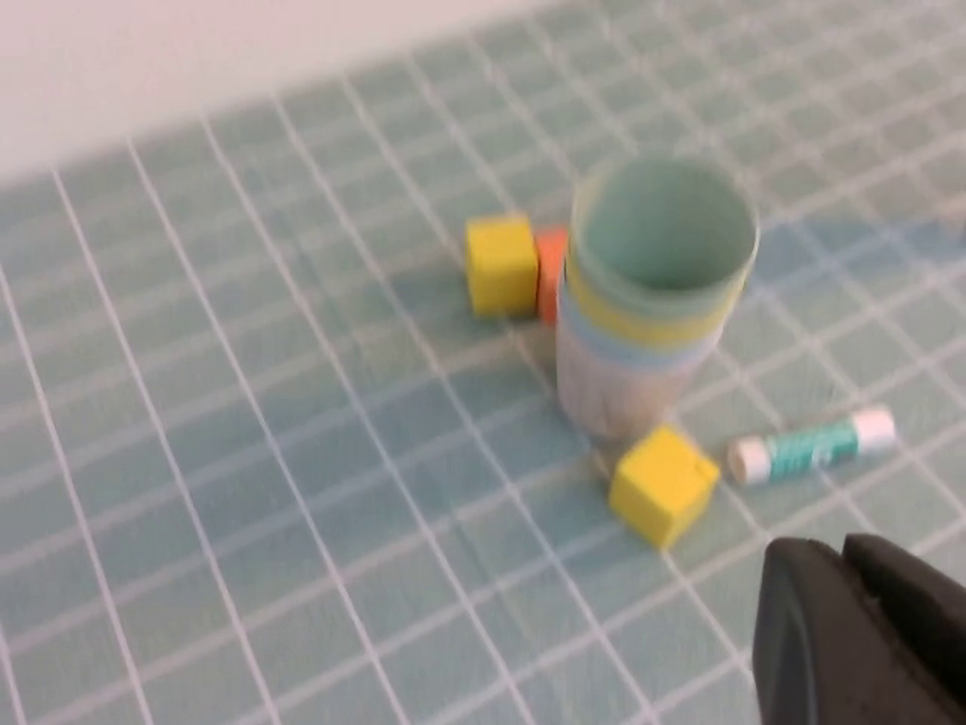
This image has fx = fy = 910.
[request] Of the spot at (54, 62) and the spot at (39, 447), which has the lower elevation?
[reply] The spot at (39, 447)
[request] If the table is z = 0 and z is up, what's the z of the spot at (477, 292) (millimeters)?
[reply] 18 mm
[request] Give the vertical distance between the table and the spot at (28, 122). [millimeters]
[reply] 31 mm
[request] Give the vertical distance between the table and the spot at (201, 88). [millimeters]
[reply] 19 mm
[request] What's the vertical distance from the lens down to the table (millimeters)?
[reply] 406 mm
